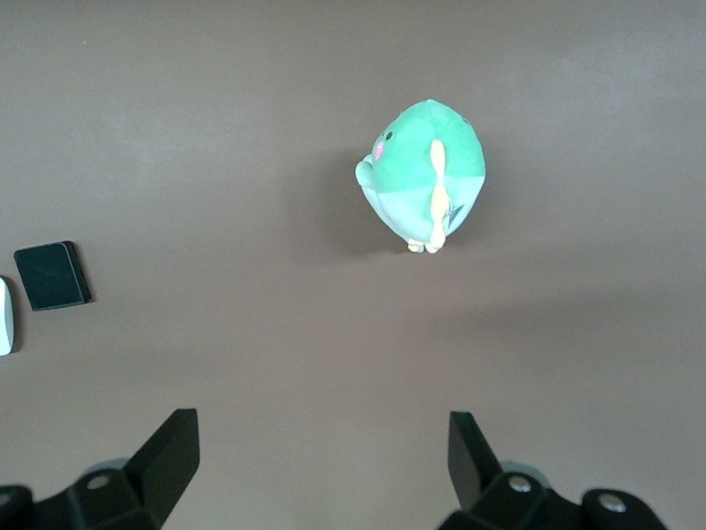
<question>Measure the width of the phone from the image. Reply in plain English.</question>
<answer>77 mm, roughly.</answer>
<question>From the camera, how far is the mouse? Reply in plain English.</question>
<answer>Close to 565 mm.</answer>
<question>Give me the depth of the phone. Reply in plain English.</question>
<answer>The depth is 552 mm.</answer>
